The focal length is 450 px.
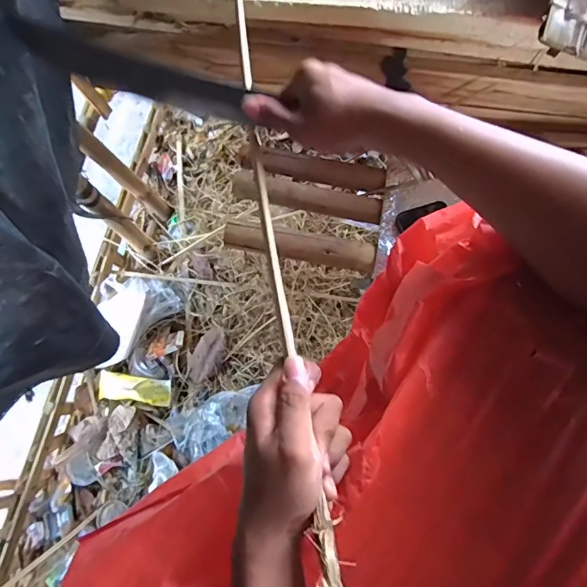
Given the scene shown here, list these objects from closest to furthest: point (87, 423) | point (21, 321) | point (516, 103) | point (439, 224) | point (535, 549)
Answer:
point (535, 549) → point (439, 224) → point (21, 321) → point (516, 103) → point (87, 423)

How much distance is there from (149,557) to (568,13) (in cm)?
65.2

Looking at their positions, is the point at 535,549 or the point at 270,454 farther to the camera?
the point at 535,549

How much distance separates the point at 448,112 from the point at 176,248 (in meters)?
0.972

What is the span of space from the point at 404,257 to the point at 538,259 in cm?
14.5

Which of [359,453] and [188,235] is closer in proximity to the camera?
[359,453]

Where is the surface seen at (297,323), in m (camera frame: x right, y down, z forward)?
(0.011, 0.073, 1.133)

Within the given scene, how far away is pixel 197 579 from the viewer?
0.360 meters

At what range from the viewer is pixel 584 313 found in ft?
1.134

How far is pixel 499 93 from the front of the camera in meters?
0.607

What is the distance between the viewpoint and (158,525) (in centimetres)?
38.0

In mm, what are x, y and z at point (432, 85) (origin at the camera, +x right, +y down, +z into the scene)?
(197, -296, 613)

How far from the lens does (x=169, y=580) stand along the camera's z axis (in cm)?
35.5

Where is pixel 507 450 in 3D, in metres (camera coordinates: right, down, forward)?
(0.175, 0.127, 0.372)

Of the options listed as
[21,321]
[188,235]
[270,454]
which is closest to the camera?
[270,454]

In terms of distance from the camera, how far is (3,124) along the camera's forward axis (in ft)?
1.404

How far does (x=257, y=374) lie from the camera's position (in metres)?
1.110

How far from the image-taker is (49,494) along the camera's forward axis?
3.629 feet

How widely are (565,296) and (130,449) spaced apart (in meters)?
1.022

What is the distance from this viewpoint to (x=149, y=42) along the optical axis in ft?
2.041

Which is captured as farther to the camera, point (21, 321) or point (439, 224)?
point (21, 321)

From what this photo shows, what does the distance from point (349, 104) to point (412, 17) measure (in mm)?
278

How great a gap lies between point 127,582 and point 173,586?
3.7 cm
